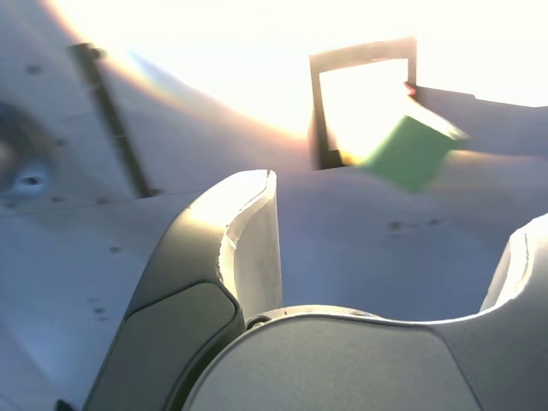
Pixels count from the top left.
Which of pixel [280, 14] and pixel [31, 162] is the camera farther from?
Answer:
pixel [31, 162]
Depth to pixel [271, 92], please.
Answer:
29.0 centimeters
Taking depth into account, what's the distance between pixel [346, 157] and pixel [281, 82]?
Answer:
9.1 centimeters
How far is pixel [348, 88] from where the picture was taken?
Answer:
28.4 centimeters
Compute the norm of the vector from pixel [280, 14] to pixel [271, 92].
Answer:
6.0 centimeters
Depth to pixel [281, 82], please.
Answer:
28.5 centimeters
